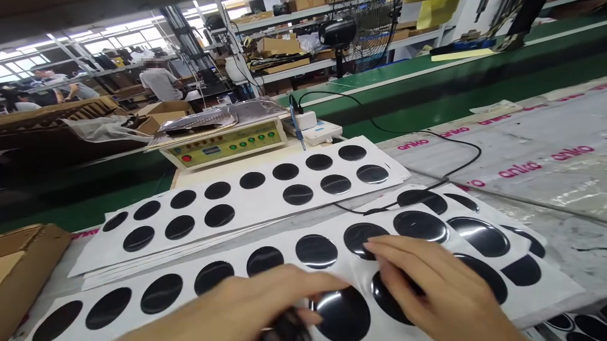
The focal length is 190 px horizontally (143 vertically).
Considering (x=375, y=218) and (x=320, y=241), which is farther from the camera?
(x=375, y=218)

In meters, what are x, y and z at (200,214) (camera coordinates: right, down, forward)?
(-0.171, 0.096, 0.301)

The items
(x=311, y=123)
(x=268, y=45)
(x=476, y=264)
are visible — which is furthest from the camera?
(x=268, y=45)

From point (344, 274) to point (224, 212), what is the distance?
200mm

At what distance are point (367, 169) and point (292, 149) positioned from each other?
165 mm

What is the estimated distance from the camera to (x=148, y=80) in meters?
2.366

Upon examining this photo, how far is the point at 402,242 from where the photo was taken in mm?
181

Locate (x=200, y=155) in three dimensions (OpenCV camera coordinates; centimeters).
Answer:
(-22.8, -4.4, 39.8)

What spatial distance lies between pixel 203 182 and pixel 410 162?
1.297 feet

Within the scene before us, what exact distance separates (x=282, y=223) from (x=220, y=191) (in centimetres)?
13.8

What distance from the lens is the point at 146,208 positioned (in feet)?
1.080

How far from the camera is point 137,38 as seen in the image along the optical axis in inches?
195.44

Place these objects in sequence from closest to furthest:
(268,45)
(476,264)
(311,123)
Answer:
(476,264) < (311,123) < (268,45)

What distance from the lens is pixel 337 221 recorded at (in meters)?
0.275

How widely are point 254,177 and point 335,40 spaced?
48.89 inches

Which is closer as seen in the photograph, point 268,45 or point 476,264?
point 476,264

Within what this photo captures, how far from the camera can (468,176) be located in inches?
12.80

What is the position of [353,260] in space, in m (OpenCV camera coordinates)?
(0.057, 0.137, 0.230)

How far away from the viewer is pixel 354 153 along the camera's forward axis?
0.368m

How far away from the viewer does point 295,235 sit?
251 millimetres

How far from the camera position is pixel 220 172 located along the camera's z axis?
387 mm

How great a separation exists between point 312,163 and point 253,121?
0.555ft
